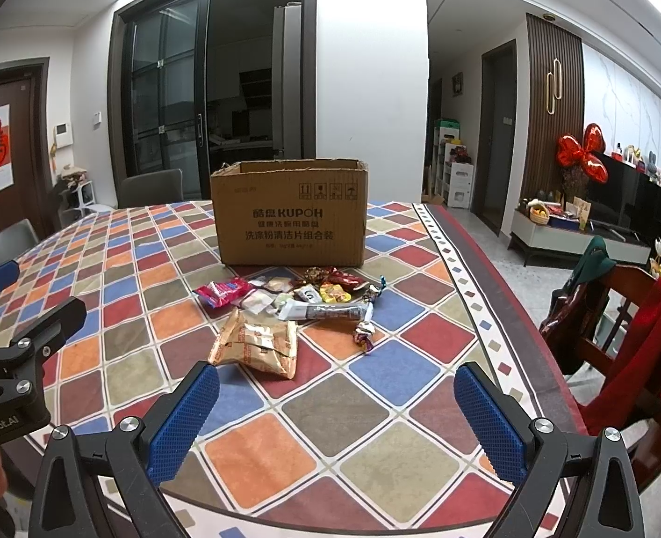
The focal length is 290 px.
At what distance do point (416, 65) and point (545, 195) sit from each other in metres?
1.709

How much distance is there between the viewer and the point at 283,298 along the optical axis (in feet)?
1.163

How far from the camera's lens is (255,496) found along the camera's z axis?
15.0 centimetres

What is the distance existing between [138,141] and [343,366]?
2.217 m

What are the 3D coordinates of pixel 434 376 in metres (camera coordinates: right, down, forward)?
(0.100, 0.103, 0.251)

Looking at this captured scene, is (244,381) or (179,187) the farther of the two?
(179,187)

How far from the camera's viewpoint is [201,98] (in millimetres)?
1450

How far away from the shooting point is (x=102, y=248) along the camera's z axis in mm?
560

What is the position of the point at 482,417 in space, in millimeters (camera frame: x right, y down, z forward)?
(51, 50, 78)

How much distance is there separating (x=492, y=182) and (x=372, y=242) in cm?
305.9

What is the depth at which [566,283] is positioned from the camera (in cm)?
47.1

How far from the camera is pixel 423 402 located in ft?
0.738

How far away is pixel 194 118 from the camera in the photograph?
1.516 meters

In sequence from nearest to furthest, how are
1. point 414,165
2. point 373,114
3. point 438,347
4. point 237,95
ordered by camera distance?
1. point 438,347
2. point 373,114
3. point 414,165
4. point 237,95

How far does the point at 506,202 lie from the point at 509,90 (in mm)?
1222

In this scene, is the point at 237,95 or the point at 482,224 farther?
the point at 237,95

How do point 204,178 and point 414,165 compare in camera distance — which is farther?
point 204,178

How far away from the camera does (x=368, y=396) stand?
0.235m

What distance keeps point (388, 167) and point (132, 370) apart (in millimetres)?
1506

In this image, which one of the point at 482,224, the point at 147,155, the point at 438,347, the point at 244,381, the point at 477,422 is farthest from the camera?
the point at 482,224

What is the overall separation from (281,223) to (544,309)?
72.48 inches

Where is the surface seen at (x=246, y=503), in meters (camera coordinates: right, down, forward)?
(-0.059, 0.161, 0.144)

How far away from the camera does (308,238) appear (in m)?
0.423
